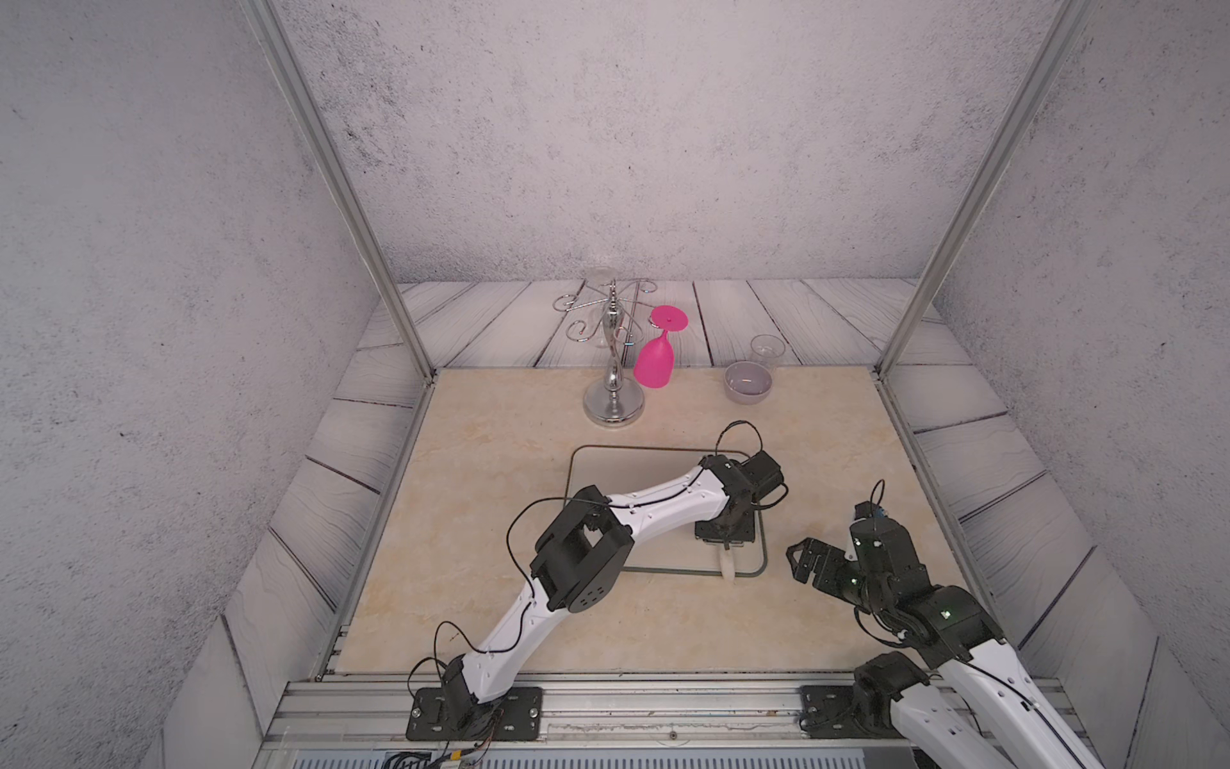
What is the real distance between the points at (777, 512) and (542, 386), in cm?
62.9
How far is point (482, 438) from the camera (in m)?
1.105
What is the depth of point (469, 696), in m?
0.630
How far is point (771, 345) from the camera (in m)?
1.210
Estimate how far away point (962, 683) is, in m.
0.499
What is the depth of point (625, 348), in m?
1.234
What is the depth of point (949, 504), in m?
1.028
